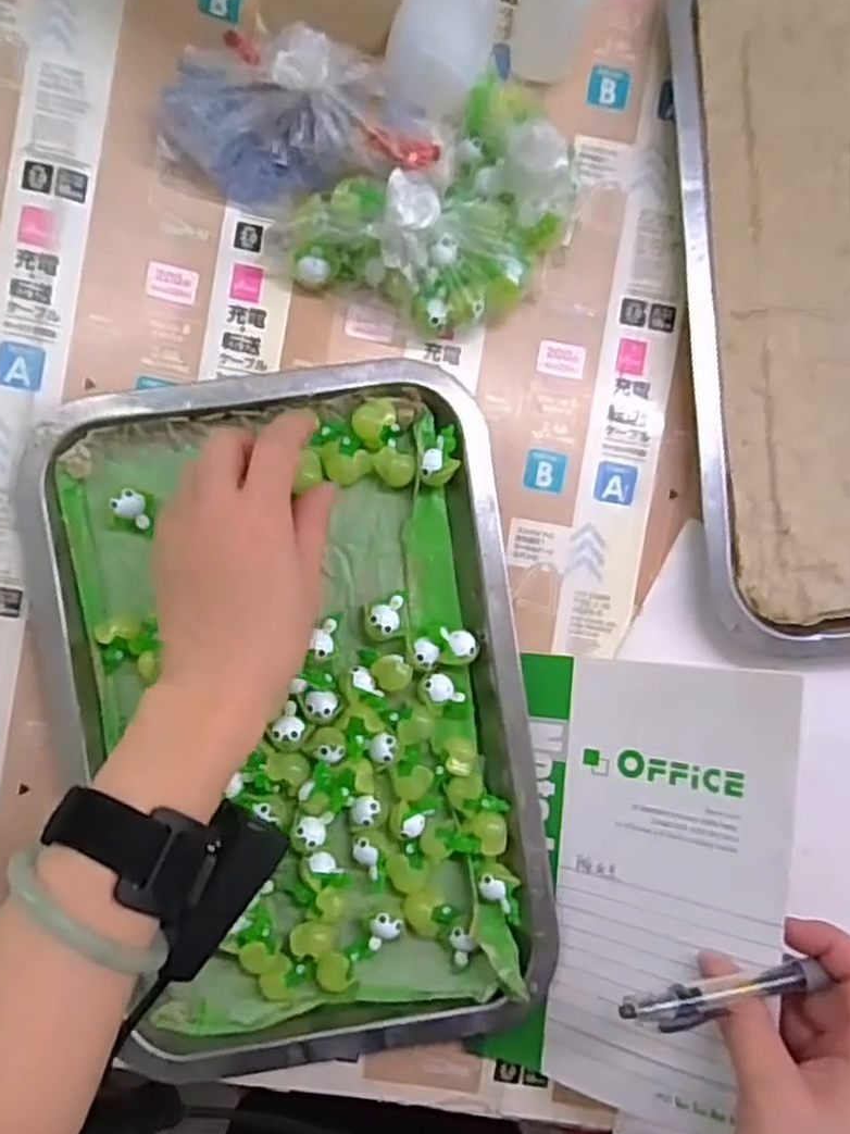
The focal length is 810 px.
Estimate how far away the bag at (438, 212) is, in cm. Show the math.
Edges: (295, 287), (548, 118)
Physical size ≈ 13.8 cm
Apparent size = √((548 - 295)² + (287 - 118)²) = 304 px
Depth = focal length × physical size / apparent size = 810 × 13.8 / 304 = 36.8 cm
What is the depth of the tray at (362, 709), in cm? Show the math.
Edges: (231, 377), (326, 1064)
Physical size ≈ 32.6 cm
Apparent size = √((326 - 231)² + (1064 - 377)²) = 694 px
Depth = focal length × physical size / apparent size = 810 × 32.6 / 694 = 38.0 cm
